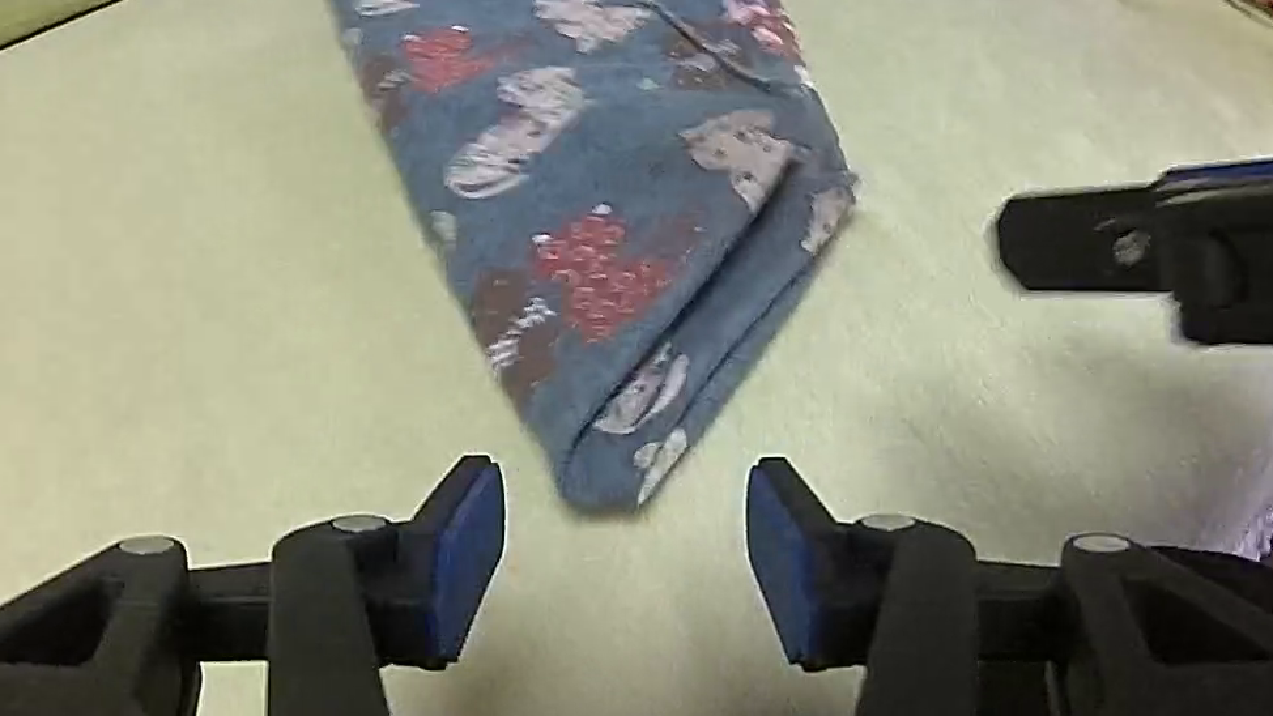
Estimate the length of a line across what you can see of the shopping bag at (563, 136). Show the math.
Physical span ≈ 15.0 cm
Edge pixels: (413, 210), (792, 25)
Span in pixels = √((792 − 413)² + (210 − 25)²) = 422 px
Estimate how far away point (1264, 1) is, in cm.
46.5
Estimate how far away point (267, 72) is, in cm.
44.8
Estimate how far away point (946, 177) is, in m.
0.355
